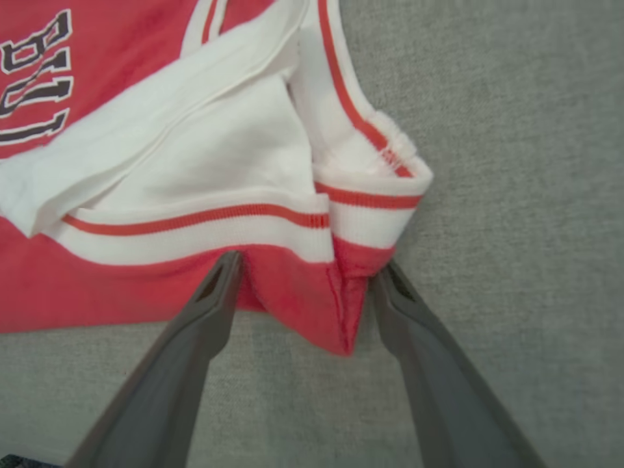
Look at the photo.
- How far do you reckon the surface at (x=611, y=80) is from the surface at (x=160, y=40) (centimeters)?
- Close to 15.6 centimeters.
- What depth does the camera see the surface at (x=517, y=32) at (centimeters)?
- The depth is 10.0 centimeters.
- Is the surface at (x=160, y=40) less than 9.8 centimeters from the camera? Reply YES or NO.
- NO
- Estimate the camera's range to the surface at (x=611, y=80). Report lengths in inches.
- That's 3.6 inches.
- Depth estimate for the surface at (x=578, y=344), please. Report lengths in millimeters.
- I'd estimate 87 millimeters.
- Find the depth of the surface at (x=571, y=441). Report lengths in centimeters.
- That's 8.6 centimeters.
